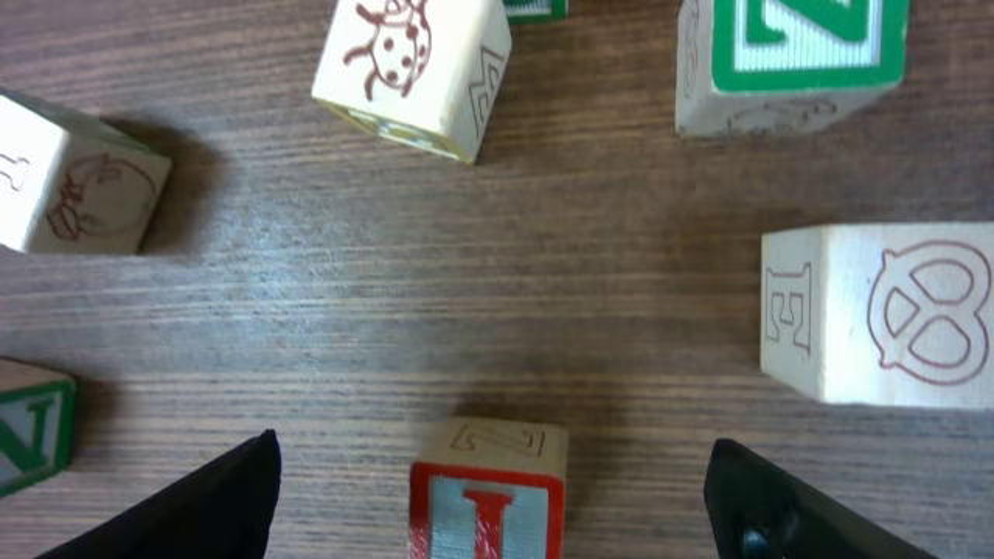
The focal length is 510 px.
The TCP must translate sideways to align with the top cube at x=785, y=61, by 5.0 cm to the right.
The forward distance from the fingertips along the gripper's axis to the top cube at x=785, y=61 is 2.1 cm.
